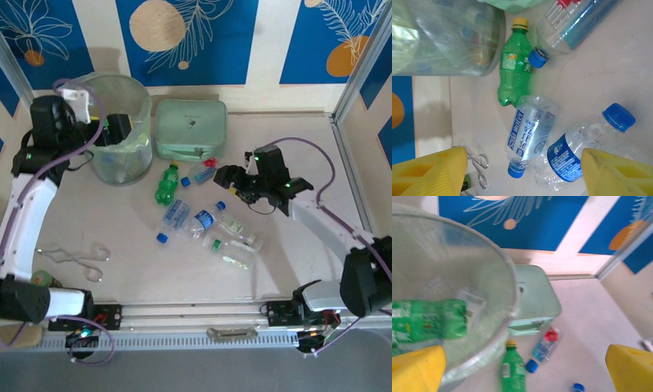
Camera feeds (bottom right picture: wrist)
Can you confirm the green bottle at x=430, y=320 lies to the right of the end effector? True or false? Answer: false
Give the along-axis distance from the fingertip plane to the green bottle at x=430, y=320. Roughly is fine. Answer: 10 centimeters
